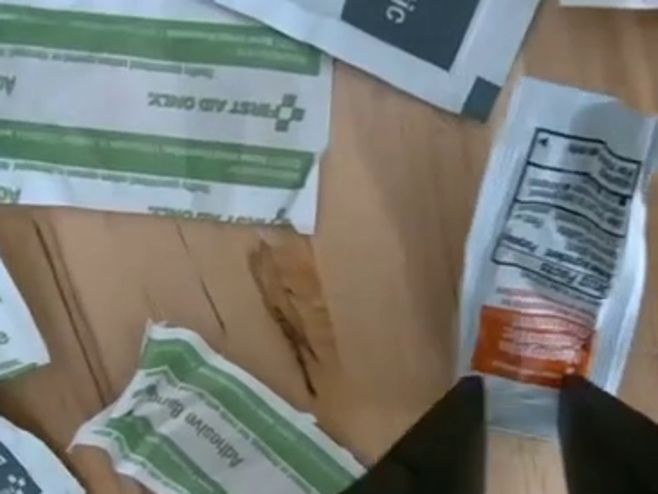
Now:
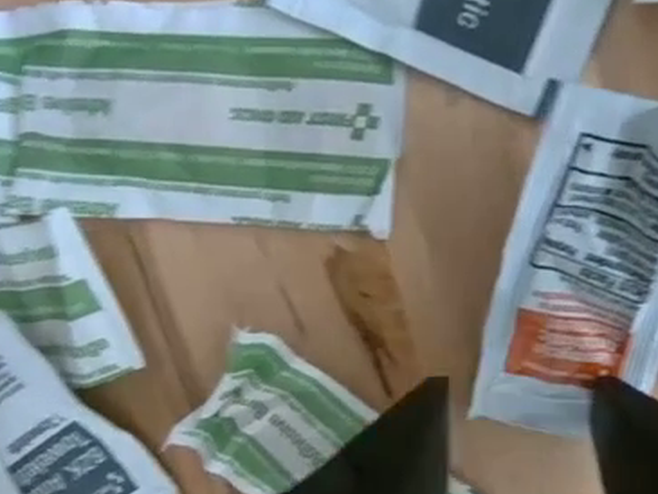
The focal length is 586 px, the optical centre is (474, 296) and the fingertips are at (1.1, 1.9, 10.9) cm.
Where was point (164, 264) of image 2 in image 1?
[73, 254]
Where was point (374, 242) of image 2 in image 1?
[298, 237]
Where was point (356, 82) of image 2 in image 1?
[280, 71]
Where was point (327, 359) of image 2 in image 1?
[247, 356]
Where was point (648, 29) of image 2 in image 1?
[574, 33]
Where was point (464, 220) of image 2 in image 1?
[388, 217]
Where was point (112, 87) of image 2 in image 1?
[15, 64]
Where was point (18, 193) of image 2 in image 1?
out of view
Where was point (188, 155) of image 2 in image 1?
[99, 141]
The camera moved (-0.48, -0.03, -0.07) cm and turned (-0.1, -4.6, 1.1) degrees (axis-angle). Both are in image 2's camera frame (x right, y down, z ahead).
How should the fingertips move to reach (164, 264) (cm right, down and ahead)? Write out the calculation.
In image 1: (73, 254)
Lens distortion: small, but there's too little parallax to triangulate reliably
Estimated depth ~ 10.8 cm
Right of the camera = (x - centre x) * depth / focal length = (164 - 474) * 10.8 / 586 = -5.7 cm
Down from the camera = (y - centre y) * depth / focal length = (264 - 296) * 10.8 / 586 = -0.6 cm
From the fingertips = (right, down, depth) - fingertips = (-5.7, -0.6, 10.8) - (1.1, 1.9, 10.9) = (-6.8, -2.5, -0.1) cm
If I closed now, would that point be between the fingertips? no
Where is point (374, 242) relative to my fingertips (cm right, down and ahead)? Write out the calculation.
In image 1: (298, 237)
Lens distortion: small
Corrected for the turn = (298, 237) rotated by (0.1, 4.6, -1.1) degrees = (347, 240)
Disparity in x = 347 - 374 = -27 px
Pixels from centre = 347 - 474 = -127 px
Depth = (focal length * move right - pixels from centre * move ahead) / disparity = (586 * (-0.48) - (-127) * (-0.07)) / (-27) = (-281.28 - 8.89) / (-27) = -290.17 / (-27) = 10.7 cm
Right of the camera = (x - centre x) * depth / focal length = (374 - 474) * 10.7 / 586 = -1.8 cm
Down from the camera = (y - centre y) * depth / focal length = (242 - 296) * 10.7 / 586 = -1.0 cm
From the fingertips = (right, down, depth) - fingertips = (-1.8, -1.0, 10.7) - (1.1, 1.9, 10.9) = (-2.9, -2.9, -0.2) cm
If I closed now, would that point be between the fingertips? no
